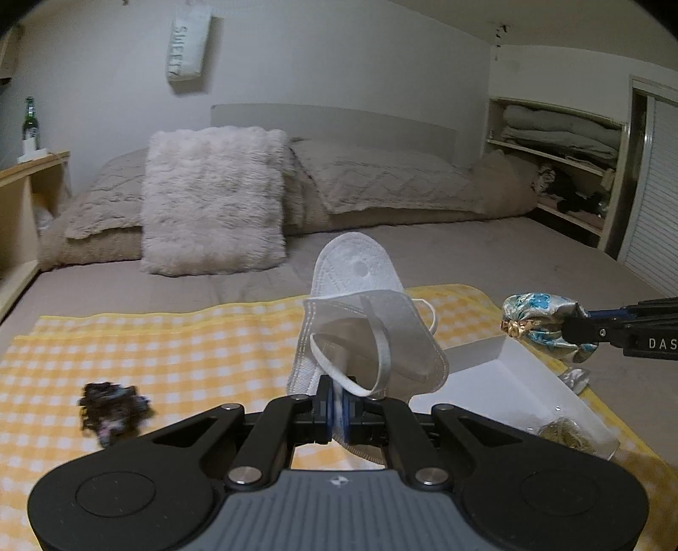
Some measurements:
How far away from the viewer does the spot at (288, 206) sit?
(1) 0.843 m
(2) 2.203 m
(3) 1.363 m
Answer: 1
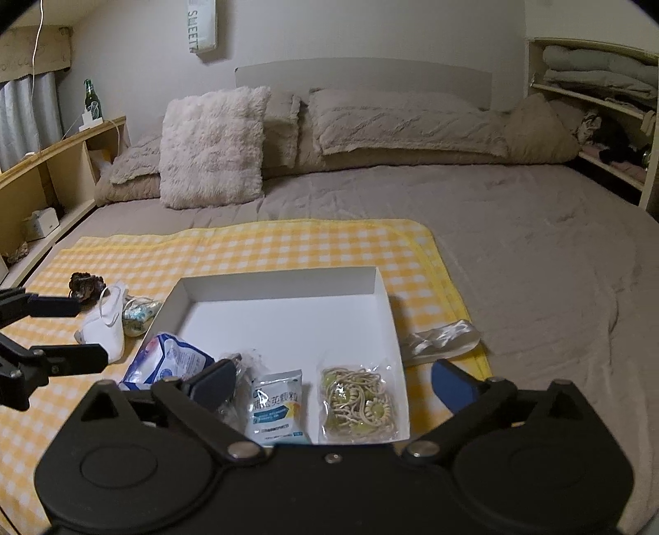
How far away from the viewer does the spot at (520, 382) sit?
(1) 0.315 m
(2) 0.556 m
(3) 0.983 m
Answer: 1
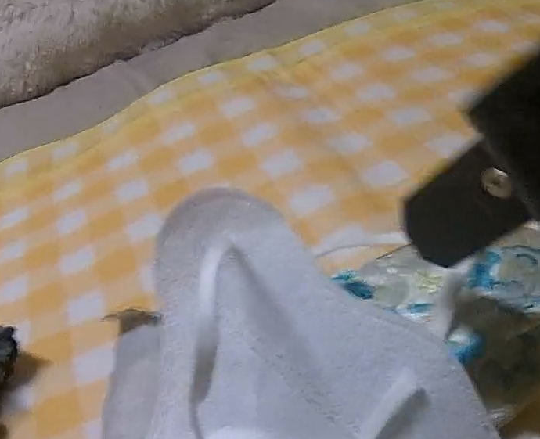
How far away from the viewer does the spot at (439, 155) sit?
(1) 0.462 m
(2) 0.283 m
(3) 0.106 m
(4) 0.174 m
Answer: 2
